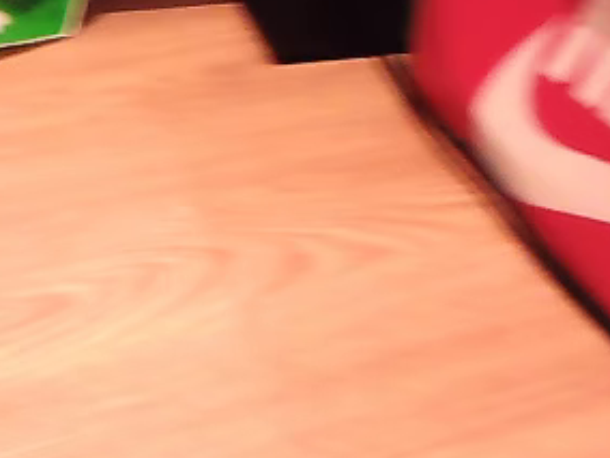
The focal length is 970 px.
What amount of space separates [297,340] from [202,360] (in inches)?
1.31

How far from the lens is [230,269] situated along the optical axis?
358 millimetres

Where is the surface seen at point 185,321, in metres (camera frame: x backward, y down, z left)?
(-0.332, 0.032, 0.041)

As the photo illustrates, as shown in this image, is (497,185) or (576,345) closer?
(576,345)

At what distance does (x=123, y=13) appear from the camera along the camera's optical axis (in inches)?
21.63

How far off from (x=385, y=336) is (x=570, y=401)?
6.1cm

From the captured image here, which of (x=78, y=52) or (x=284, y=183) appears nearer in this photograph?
(x=284, y=183)

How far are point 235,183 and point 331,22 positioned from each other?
0.539 ft

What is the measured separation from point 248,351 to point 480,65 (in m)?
0.164

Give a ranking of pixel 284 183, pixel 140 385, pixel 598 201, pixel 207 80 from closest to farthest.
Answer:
1. pixel 140 385
2. pixel 598 201
3. pixel 284 183
4. pixel 207 80

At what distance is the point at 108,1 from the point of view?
1.848 ft

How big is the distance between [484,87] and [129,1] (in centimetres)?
24.3

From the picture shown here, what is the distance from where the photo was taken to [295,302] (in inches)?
13.54

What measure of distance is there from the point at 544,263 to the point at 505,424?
90 mm

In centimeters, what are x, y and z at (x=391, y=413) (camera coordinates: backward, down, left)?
(-30.1, 5.7, -2.7)

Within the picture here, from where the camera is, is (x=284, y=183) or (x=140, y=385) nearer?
(x=140, y=385)

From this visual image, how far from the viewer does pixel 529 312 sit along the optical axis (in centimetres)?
34.8

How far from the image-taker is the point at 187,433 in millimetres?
287

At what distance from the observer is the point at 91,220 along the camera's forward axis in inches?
14.96

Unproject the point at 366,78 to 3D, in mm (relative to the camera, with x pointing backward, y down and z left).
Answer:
(-495, -73, -29)

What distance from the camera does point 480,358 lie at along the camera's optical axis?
0.326 meters

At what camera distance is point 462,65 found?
424mm

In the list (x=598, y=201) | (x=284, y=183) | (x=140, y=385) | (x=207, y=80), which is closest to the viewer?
(x=140, y=385)
